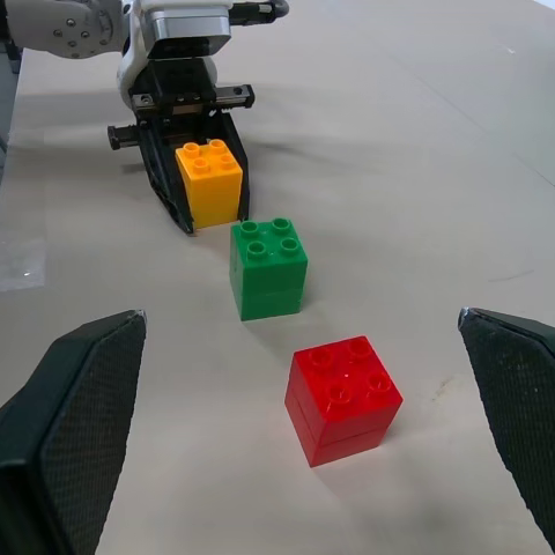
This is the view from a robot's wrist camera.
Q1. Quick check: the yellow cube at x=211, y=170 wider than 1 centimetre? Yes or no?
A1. yes

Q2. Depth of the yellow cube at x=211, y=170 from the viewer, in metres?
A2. I'd say 0.252 metres.

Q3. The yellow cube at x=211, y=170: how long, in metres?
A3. About 0.046 metres.

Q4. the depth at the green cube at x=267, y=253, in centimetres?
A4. Maybe 20.6 centimetres.

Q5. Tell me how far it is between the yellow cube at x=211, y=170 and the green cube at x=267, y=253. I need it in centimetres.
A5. About 7.3 centimetres.

